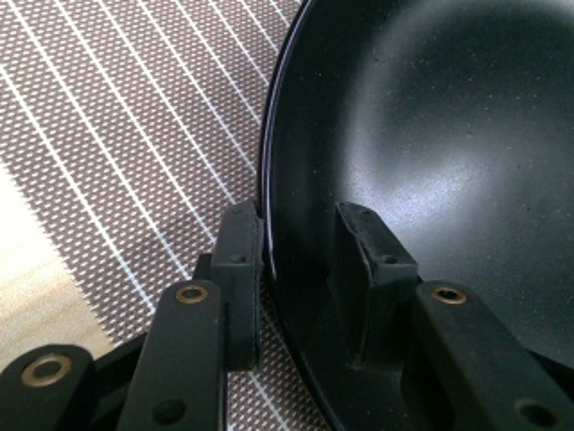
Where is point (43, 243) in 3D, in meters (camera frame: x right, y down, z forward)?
(-0.065, 0.007, 0.100)

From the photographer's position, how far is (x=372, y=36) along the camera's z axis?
12.8cm

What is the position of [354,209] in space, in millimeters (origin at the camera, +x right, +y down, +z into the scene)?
(17, -2, 99)

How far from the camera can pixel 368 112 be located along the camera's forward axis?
0.128 m

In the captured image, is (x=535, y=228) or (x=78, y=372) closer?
(x=78, y=372)

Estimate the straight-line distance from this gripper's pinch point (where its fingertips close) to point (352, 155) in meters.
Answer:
0.033

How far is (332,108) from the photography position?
0.120m

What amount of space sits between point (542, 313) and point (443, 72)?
0.090 m

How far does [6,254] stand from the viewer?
0.096 metres

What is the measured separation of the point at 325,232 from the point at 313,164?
20mm

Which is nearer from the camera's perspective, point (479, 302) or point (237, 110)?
point (479, 302)

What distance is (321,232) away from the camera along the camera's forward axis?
0.109 metres

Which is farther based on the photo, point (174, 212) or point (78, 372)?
point (174, 212)

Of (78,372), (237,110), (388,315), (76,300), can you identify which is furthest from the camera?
(237,110)

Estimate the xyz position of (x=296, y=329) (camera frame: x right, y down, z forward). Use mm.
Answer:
(2, 27, 91)

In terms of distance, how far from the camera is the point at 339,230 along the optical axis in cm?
9.6

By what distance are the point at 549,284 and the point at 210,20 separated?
0.154 metres

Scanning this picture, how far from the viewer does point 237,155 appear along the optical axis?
13.1cm

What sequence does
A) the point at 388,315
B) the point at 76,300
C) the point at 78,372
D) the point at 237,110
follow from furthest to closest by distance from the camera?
1. the point at 237,110
2. the point at 76,300
3. the point at 388,315
4. the point at 78,372

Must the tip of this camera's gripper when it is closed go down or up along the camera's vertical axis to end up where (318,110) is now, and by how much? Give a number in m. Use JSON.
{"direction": "up", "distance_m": 0.038}

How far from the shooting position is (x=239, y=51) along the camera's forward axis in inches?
5.66

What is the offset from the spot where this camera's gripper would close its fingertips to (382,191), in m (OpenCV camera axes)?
(0.027, -0.015, 0.010)

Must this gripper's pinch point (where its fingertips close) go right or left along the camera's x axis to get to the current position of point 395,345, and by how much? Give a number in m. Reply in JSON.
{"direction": "right", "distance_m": 0.018}

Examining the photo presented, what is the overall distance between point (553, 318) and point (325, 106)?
0.105 m

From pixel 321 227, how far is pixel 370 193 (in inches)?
0.90

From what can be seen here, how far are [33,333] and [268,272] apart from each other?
61mm

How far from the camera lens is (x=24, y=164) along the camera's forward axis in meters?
0.103
